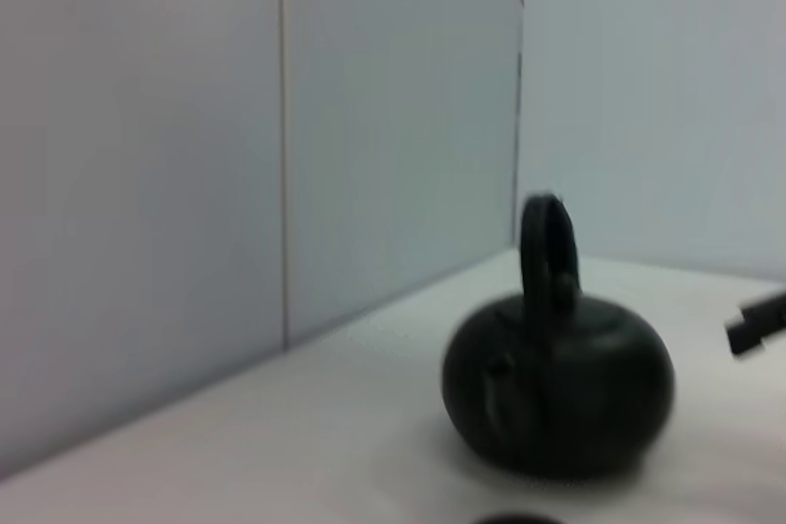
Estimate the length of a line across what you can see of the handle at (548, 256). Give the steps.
Physical size ≈ 7.4 cm
Endpoints: (544, 194), (553, 326)
Size in pixels = √((553 − 544)² + (326 − 194)²) = 132 px
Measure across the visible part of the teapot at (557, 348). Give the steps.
Physical size ≈ 11.6 cm
Endpoints: (482, 308), (670, 409)
Size in pixels = √((670 − 482)² + (409 − 308)²) = 213 px
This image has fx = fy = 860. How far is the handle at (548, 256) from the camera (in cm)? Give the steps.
Distance = focal length × physical size / size in pixels = 860 × 7.4 / 132 = 48.2 cm
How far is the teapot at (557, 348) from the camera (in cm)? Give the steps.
Distance = focal length × physical size / size in pixels = 860 × 11.6 / 213 = 46.8 cm
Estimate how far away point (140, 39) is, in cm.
53.5
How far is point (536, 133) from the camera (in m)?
0.994
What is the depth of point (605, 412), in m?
0.457
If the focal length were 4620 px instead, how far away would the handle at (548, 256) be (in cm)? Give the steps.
Distance = focal length × physical size / size in pixels = 4620 × 7.4 / 132 = 259.0 cm
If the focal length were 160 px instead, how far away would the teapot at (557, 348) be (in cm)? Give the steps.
Distance = focal length × physical size / size in pixels = 160 × 11.6 / 213 = 8.7 cm
